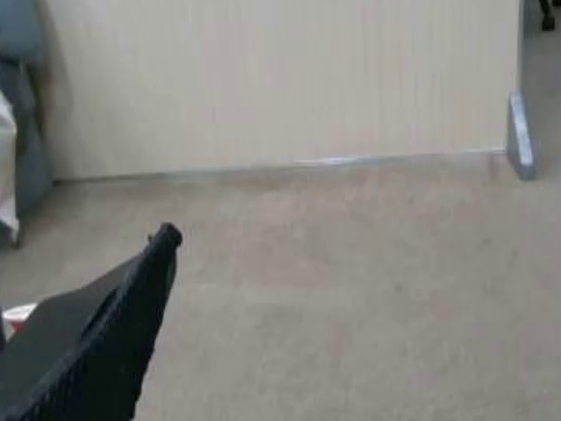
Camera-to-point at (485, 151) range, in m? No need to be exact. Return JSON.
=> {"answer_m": 1.17}
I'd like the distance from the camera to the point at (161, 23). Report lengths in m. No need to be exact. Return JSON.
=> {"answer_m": 1.26}
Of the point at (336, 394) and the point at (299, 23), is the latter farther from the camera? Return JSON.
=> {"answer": true}
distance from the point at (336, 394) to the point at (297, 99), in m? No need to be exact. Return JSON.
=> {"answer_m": 0.69}
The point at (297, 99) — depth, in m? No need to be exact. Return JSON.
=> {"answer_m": 1.24}
